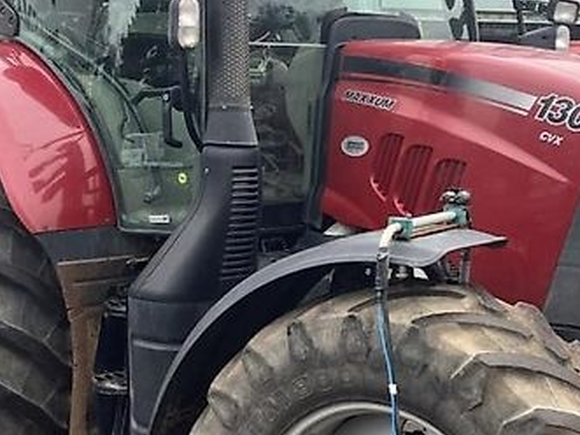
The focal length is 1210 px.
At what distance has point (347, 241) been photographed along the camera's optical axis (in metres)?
2.89

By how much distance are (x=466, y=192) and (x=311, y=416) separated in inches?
29.7

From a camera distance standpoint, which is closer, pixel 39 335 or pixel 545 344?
pixel 545 344

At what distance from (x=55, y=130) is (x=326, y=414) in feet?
4.79

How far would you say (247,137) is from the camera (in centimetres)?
335

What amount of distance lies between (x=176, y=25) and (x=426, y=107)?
2.34 ft

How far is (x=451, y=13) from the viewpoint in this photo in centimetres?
398

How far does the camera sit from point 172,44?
135 inches

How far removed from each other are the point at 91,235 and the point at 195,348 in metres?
0.81

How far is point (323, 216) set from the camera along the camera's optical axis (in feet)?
11.9

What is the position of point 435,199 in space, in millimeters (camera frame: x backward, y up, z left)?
(-3292, 50, -398)

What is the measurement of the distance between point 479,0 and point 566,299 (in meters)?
1.43

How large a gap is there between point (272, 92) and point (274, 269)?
0.83 metres

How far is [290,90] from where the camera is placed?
3.59m

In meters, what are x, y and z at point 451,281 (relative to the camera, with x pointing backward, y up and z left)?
(-2.81, -0.15, -0.38)

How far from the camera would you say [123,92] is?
12.2ft

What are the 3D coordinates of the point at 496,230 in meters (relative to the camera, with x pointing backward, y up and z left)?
(-3.16, -0.03, -0.54)

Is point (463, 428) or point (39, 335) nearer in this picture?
point (463, 428)

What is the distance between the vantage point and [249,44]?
11.3ft

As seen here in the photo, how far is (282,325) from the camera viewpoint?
2855 millimetres

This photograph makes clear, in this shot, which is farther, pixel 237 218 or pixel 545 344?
pixel 237 218
